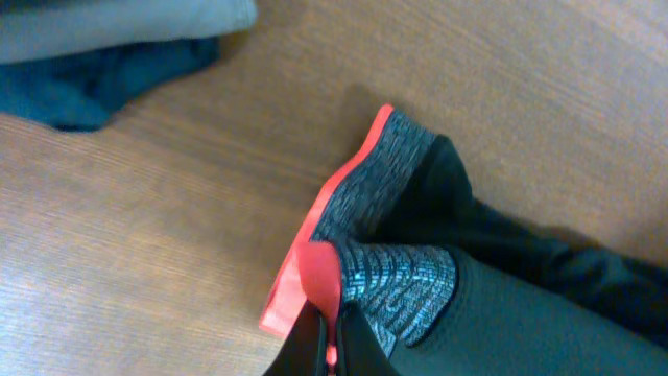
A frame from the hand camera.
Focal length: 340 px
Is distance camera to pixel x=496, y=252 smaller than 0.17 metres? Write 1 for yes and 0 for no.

0

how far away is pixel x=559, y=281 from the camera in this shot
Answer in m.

Somewhere near 0.303 metres.

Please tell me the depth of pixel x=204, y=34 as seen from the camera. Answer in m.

Its depth is about 0.201 metres.

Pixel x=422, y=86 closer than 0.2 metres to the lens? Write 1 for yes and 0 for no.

0

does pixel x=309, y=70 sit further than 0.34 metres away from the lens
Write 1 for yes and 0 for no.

0

